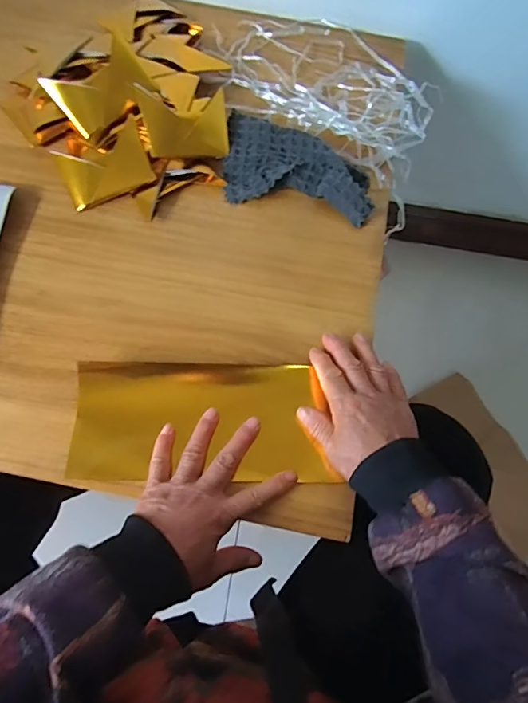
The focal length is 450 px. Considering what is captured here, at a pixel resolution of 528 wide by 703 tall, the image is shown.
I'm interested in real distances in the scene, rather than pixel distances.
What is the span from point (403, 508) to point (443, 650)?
0.088 metres

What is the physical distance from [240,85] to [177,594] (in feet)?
1.847

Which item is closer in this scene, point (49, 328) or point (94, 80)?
point (49, 328)

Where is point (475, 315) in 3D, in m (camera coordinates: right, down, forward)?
(0.459, -0.079, 0.977)

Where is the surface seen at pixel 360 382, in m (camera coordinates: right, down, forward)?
(0.087, 0.028, 0.404)

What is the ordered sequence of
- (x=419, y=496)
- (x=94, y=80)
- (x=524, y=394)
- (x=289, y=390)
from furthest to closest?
(x=524, y=394) → (x=94, y=80) → (x=289, y=390) → (x=419, y=496)

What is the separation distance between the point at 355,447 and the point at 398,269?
2.408 feet

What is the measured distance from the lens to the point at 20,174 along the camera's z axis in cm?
50.8

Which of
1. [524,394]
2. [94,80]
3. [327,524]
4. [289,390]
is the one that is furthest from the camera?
[524,394]

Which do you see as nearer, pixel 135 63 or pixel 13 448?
pixel 13 448

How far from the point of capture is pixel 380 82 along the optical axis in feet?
1.900

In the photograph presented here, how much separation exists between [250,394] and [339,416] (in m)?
0.098

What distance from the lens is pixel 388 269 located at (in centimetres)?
101.2

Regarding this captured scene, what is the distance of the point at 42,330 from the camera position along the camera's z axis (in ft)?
1.466

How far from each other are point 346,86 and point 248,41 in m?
0.147

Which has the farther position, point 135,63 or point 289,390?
point 135,63

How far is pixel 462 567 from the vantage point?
29.6 cm

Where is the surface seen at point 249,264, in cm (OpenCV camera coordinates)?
(-1.6, -9.2, 47.5)

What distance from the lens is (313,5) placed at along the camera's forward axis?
764 millimetres

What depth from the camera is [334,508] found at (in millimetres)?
397

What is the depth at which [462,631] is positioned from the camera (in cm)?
28.5

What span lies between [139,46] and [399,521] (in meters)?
0.602

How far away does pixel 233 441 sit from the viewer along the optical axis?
40.1cm
